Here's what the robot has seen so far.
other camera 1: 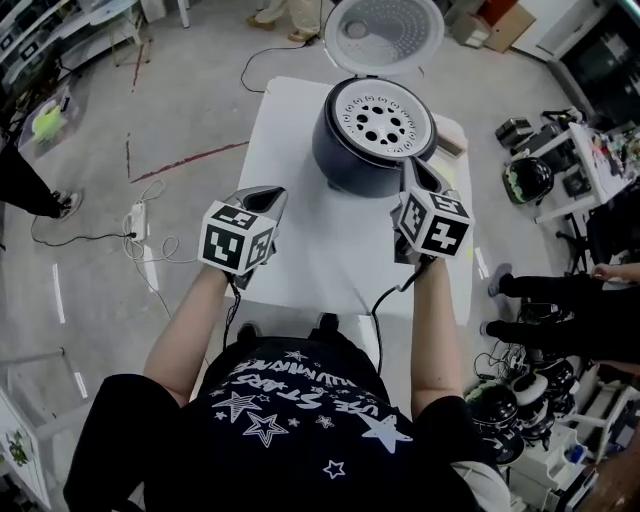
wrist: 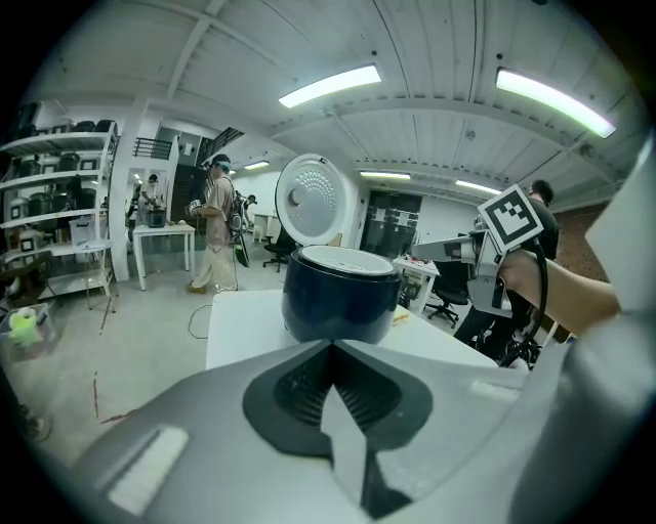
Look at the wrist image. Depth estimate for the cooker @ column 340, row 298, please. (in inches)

10.0 inches

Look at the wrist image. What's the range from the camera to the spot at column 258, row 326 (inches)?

14.8 inches

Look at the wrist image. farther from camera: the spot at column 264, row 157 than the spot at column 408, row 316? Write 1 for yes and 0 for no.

1

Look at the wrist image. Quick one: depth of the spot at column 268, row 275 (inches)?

101.7 inches

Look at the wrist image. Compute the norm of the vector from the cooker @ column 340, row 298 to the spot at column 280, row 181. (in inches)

11.4 inches

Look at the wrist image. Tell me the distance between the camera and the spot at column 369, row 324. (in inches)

10.6 inches

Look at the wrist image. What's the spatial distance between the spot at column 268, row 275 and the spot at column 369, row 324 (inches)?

101.2 inches

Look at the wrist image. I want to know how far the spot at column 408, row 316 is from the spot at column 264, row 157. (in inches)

216.2 inches

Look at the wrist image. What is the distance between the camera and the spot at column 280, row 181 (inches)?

12.7 inches

